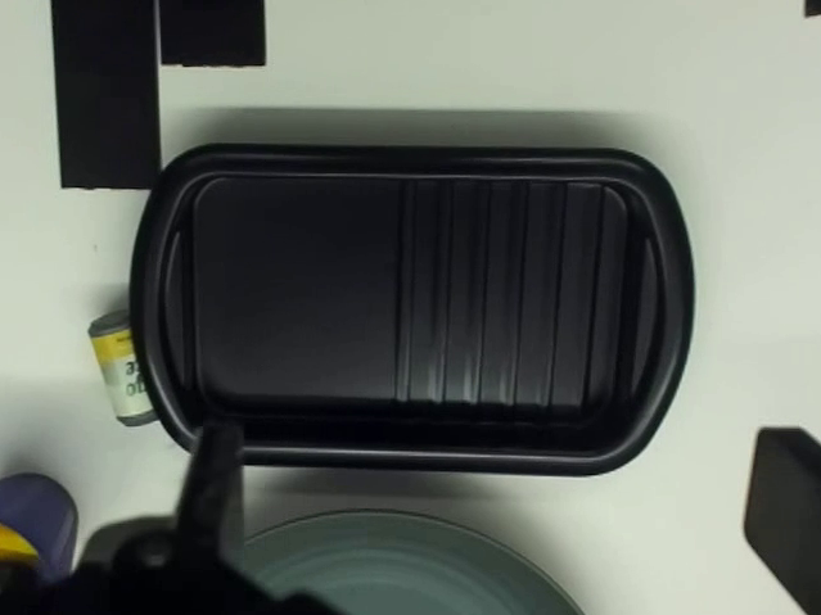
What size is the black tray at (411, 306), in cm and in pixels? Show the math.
Physical size ~ 25.6 cm
Edges: (131, 306), (691, 313)
Size in the image = sqrt((691 - 131)**2 + (313 - 306)**2) = 560 px
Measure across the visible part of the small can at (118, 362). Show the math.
Physical size ~ 5.5 cm
Edges: (106, 315), (136, 425)
Size in the image = sqrt((136 - 106)**2 + (425 - 315)**2) = 114 px
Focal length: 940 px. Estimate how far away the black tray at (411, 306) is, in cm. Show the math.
Distance = focal length * physical size / size in the image = 940 * 25.6 / 560 = 43.0 cm
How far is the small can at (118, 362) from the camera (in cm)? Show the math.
Distance = focal length * physical size / size in the image = 940 * 5.5 / 114 = 45.4 cm
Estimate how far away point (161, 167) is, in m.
0.46
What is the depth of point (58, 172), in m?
0.46
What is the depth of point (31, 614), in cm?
10.5
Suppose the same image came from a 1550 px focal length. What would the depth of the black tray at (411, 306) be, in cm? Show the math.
Distance = focal length * physical size / size in the image = 1550 * 25.6 / 560 = 70.9 cm
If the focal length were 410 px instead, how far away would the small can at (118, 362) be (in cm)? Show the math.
Distance = focal length * physical size / size in the image = 410 * 5.5 / 114 = 19.8 cm
